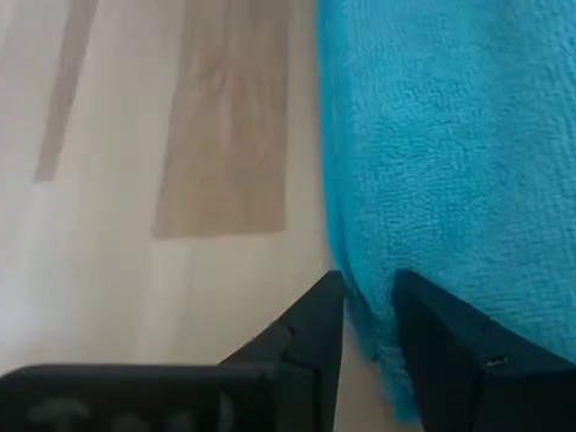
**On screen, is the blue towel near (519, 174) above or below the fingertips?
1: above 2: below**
1

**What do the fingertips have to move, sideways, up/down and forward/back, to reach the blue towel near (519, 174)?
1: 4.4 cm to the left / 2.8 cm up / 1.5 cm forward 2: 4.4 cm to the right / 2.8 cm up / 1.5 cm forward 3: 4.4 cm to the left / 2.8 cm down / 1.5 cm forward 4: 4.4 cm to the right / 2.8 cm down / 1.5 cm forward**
2

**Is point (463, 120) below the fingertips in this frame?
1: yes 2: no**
2

